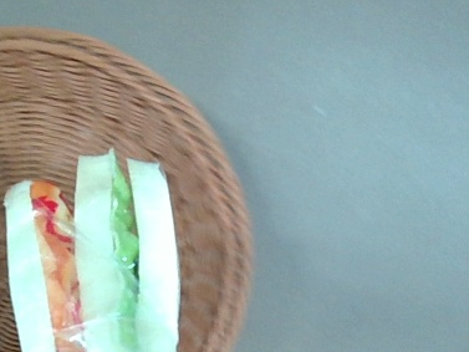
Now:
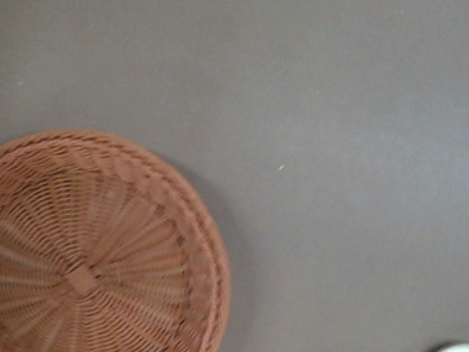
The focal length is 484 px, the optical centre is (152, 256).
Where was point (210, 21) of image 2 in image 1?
out of view
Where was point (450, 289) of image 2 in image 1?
out of view
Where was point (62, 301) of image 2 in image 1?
hidden
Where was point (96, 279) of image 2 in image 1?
hidden
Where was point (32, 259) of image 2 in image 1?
out of view
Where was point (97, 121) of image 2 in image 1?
[71, 30]
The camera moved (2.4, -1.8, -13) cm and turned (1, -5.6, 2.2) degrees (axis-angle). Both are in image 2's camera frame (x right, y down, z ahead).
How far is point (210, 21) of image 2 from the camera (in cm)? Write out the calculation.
Match in image 1: out of view, so can't triangulate
Depth by eye ≈ 44.1 cm
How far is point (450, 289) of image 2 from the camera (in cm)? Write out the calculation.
Match in image 1: out of view, so can't triangulate
Depth by eye ≈ 45.9 cm
